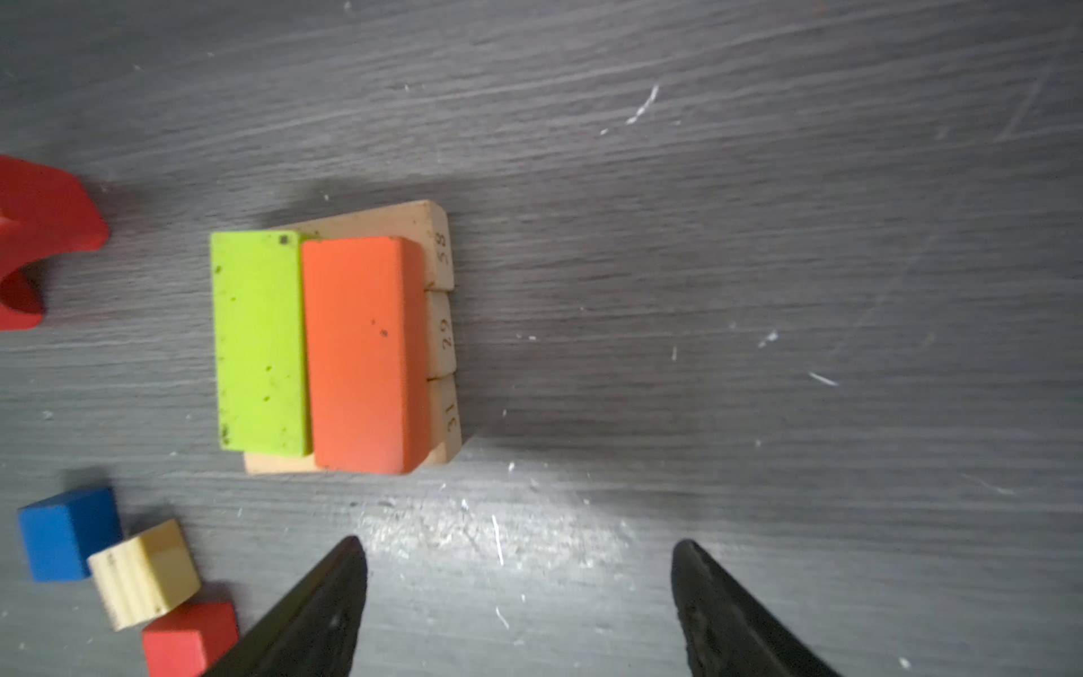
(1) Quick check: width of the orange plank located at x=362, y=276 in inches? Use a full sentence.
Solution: The width across the orange plank located at x=362, y=276 works out to 1.3 inches.
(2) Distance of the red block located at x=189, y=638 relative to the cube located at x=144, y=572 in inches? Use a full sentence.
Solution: From the cube located at x=144, y=572 to the red block located at x=189, y=638 it is 1.2 inches.
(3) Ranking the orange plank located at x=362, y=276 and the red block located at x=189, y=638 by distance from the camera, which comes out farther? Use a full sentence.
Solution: Given the orange plank located at x=362, y=276 and the red block located at x=189, y=638, the farther one from the lens is the red block.
